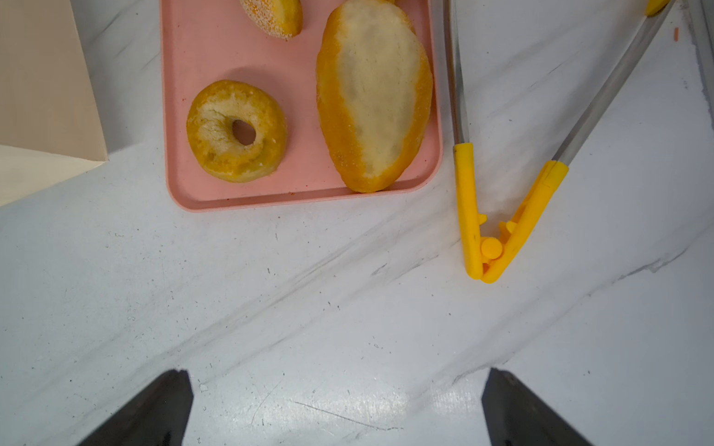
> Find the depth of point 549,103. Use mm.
272 mm.
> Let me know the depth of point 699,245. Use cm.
25.8 cm.
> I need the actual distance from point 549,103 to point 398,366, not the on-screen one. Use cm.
24.9 cm.
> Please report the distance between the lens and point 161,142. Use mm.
314 mm.
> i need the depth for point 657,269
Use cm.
26.1 cm.
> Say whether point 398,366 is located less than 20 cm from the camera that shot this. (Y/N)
N.
